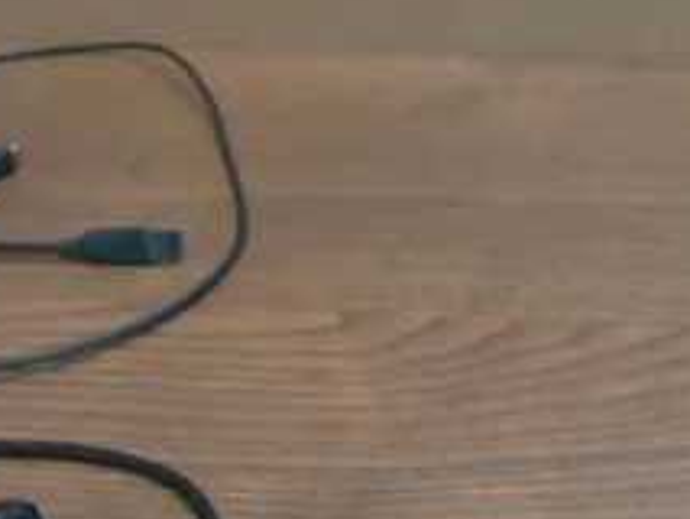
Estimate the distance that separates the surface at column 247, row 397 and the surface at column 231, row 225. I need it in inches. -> About 4.6 in.
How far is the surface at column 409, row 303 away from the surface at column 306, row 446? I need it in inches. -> Approximately 3.3 in.
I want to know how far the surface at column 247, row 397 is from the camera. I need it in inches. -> The camera is 15.0 in from the surface at column 247, row 397.
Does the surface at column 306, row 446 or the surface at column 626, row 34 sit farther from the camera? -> The surface at column 626, row 34 is the farther one.
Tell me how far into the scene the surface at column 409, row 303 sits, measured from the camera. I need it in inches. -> Its depth is about 16.5 in.
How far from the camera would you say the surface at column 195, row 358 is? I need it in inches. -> Around 15.8 in.
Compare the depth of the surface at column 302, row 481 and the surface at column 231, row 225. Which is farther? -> The surface at column 231, row 225 sits farther back.
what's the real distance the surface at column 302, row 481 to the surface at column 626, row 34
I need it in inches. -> ~14.3 in
